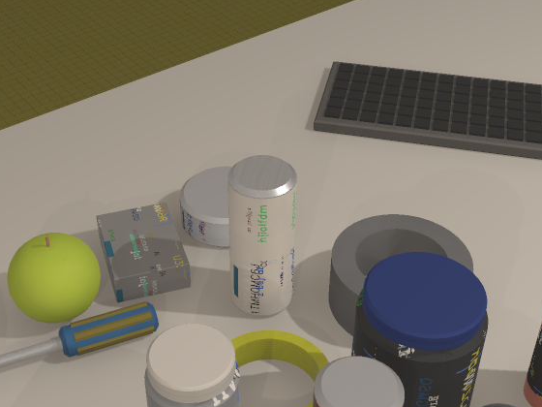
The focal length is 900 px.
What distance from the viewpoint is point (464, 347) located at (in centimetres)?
57.6

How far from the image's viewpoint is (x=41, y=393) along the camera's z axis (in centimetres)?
69.0

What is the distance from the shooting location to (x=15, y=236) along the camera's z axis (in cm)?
83.1

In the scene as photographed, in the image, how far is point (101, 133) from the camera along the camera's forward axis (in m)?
0.96

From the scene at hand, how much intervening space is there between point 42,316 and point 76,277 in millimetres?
43

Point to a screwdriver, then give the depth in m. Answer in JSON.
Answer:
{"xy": [82, 336], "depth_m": 0.705}

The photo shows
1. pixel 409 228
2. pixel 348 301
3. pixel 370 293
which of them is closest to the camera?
pixel 370 293

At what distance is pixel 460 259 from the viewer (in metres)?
0.74

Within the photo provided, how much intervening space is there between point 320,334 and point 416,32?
0.53 meters

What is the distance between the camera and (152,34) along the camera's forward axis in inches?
93.68

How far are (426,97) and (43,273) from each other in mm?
485

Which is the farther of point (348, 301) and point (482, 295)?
point (348, 301)

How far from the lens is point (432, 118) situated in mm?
966

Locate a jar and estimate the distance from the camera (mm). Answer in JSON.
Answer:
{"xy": [193, 385], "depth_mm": 544}

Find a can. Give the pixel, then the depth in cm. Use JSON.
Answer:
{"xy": [261, 234], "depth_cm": 69.4}

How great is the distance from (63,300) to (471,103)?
509 millimetres

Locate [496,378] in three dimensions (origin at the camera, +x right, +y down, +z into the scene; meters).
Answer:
(0.176, 0.136, 0.710)

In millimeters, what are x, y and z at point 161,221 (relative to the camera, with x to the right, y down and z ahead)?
(-99, 16, 807)

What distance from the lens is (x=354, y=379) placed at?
0.53 metres

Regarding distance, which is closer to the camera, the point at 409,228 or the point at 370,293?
the point at 370,293
